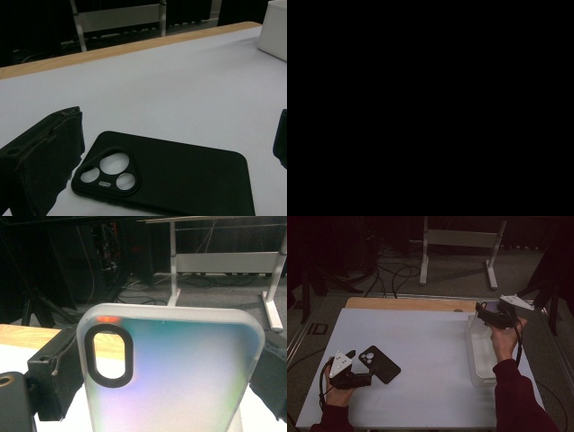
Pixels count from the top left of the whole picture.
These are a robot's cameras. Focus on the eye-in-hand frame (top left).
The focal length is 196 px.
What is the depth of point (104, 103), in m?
0.284
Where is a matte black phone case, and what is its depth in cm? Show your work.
Location: (172, 175)
Edges: (82, 163), (251, 191)
Size in the image = sqrt((251 - 82)**2 + (191 - 163)**2) = 171 px
Physical size ~ 16.1 cm
Distance from the camera = focal length * physical size / size in the image = 196 * 16.1 / 171 = 18.5 cm
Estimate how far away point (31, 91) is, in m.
0.302
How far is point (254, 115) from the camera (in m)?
0.270
